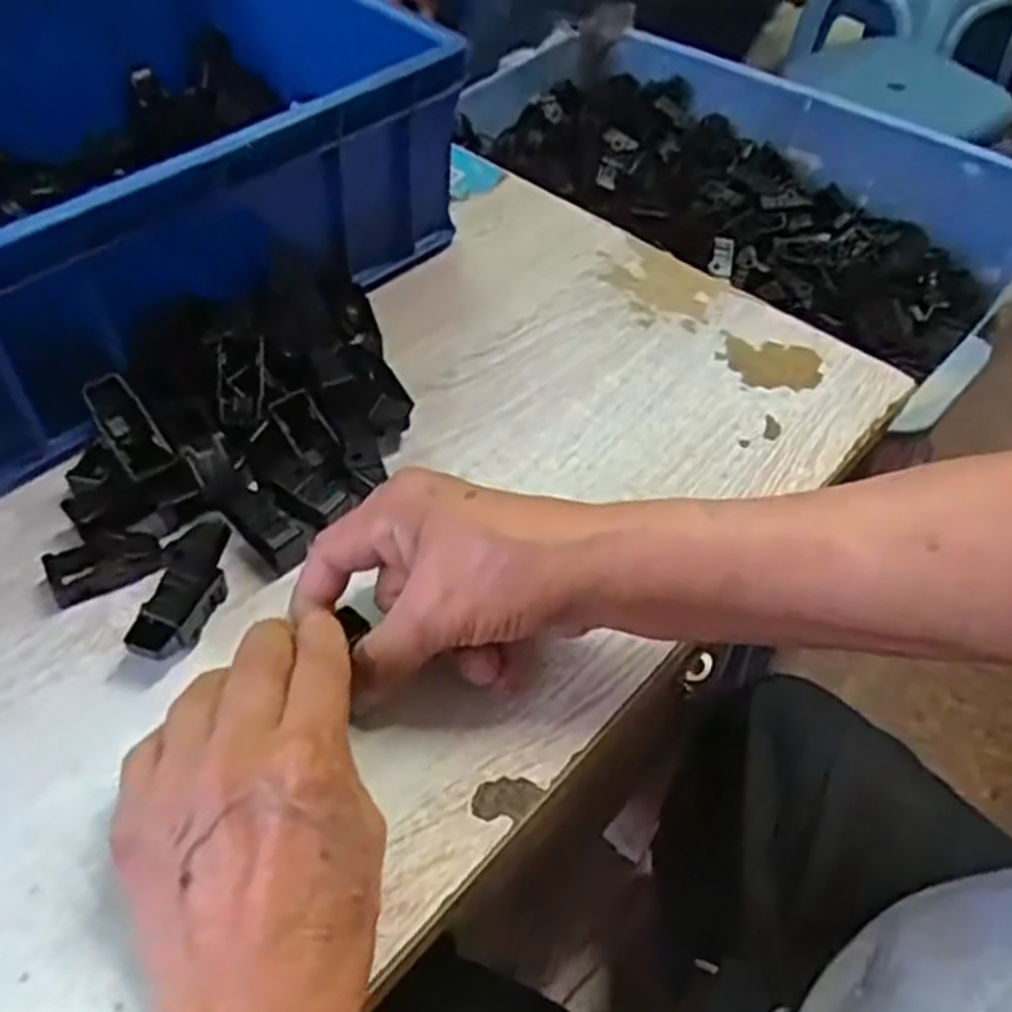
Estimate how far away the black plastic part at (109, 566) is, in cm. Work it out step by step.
Opposite edges: (49, 584), (159, 542)
Actual span: about 5.4 cm
Apparent span = sqrt((159 - 49)^2 + (584 - 542)^2) = 118 px
Focal length: about 920 px
Depth = focal length * actual span / apparent span = 920 * 5.4 / 118 = 42.1 cm
